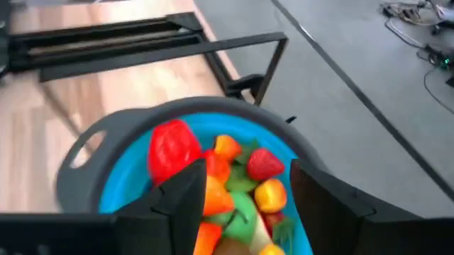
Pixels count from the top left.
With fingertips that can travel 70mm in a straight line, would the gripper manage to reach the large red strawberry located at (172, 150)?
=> No.
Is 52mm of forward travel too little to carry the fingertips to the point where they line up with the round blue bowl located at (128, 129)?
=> Yes.
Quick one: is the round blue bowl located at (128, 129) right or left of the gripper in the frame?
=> Left.
